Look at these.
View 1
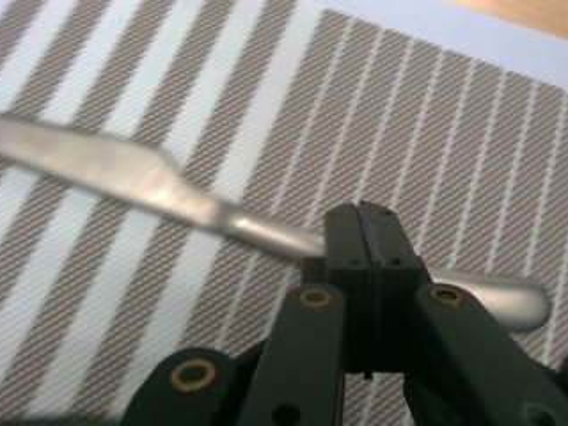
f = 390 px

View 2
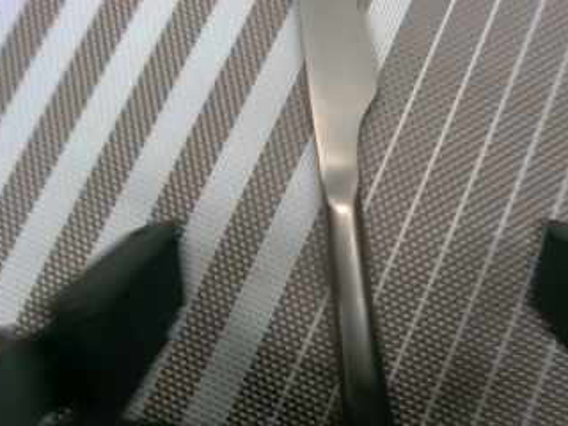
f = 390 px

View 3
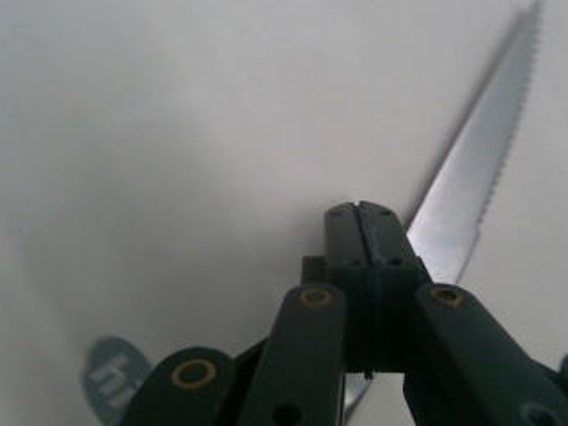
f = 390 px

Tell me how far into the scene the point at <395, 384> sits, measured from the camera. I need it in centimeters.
It's roughly 10.6 centimeters from the lens.
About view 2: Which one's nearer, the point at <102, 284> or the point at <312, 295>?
The point at <102, 284> is nearer.
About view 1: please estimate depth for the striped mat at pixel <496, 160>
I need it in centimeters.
The depth is 13.6 centimeters.
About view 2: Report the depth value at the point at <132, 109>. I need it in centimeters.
The camera is 12.1 centimeters from the point at <132, 109>.
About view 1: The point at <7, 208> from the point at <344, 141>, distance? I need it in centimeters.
Best guess: 11.7 centimeters.
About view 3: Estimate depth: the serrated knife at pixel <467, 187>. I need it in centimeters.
Roughly 11.2 centimeters.
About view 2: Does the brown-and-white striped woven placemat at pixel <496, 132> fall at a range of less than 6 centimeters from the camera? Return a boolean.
False
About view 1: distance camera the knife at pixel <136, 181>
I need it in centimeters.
Depth: 13.6 centimeters.
